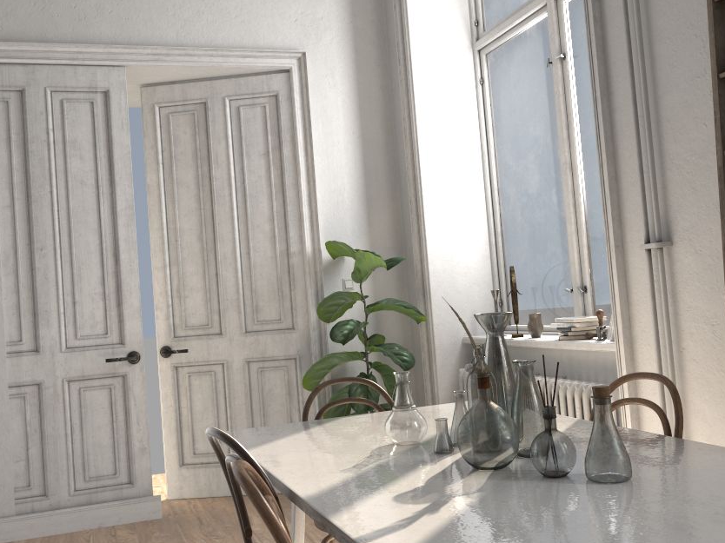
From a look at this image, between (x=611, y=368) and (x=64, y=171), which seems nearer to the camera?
(x=611, y=368)

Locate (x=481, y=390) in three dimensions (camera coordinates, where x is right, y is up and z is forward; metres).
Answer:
(0.30, -0.30, 1.98)

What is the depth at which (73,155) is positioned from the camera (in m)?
4.68

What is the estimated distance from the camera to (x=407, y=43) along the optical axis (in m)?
5.08

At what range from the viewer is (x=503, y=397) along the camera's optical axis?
226cm

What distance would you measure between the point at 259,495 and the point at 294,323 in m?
3.70

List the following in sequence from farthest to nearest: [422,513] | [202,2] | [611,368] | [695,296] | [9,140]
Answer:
[202,2] → [9,140] → [611,368] → [695,296] → [422,513]

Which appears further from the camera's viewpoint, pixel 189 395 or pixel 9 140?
pixel 189 395

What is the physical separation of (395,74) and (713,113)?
2867mm

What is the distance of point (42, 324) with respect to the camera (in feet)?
14.9

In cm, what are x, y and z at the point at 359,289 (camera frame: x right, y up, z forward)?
(-2, -12, 523)

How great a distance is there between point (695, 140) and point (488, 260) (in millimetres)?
2386

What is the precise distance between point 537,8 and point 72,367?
347 cm

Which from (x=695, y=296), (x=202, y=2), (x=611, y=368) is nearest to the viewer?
(x=695, y=296)

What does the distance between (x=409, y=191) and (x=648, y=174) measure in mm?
2203

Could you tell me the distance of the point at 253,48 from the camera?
508 cm

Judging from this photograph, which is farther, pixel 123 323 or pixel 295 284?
pixel 295 284

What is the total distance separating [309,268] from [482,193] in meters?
1.26

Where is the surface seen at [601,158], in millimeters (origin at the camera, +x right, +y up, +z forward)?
(1014, 481, 3323)

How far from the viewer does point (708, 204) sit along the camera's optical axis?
9.18ft

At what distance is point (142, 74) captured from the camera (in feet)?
16.4

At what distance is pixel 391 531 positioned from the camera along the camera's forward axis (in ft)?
4.92

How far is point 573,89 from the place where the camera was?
431cm
